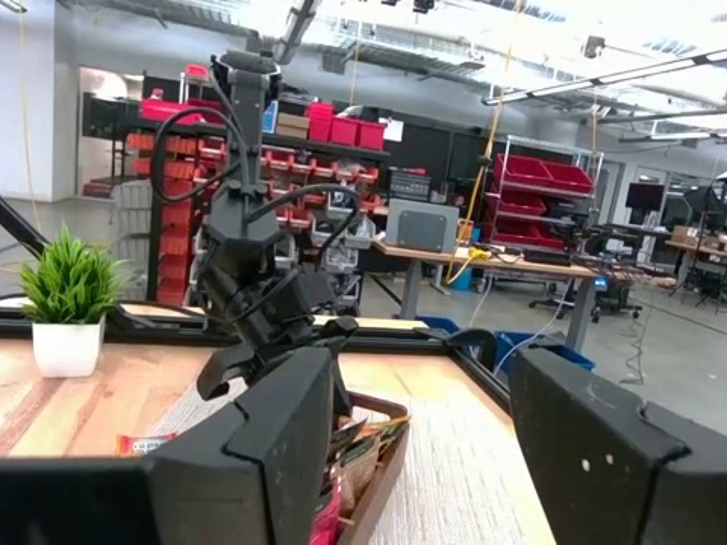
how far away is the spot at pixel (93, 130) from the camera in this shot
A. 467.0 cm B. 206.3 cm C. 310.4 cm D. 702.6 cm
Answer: A. 467.0 cm
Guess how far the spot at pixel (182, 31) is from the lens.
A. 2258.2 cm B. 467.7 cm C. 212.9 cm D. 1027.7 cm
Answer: B. 467.7 cm
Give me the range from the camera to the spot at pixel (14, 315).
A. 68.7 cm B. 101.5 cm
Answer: A. 68.7 cm
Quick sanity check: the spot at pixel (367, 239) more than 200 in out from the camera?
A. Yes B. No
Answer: B. No
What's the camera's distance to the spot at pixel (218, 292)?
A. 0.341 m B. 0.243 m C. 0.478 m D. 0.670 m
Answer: C. 0.478 m
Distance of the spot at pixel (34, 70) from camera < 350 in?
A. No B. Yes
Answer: B. Yes
